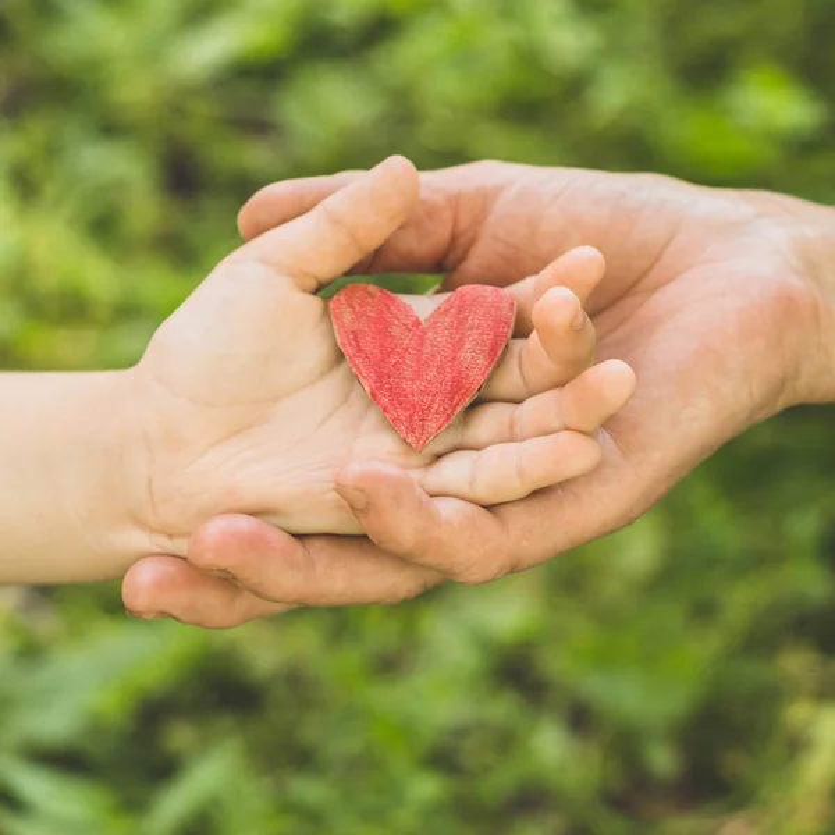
Input: How far into the scene is point column 764, row 375, counting from the camera (mm)?
Output: 427 mm
Input: How far into the scene is the red heart at pixel column 422, row 352, counting from the camera (mm)?
Output: 405 mm
Input: How far into the scene is point column 699, row 590, counting from the camera (mm)?
Output: 552 mm
Input: How far into the scene is point column 717, row 384, counting from the camera (mm)?
Output: 418 mm
Input: How far into the scene is point column 693, row 401, counting from the camera (mm)?
Output: 415 mm
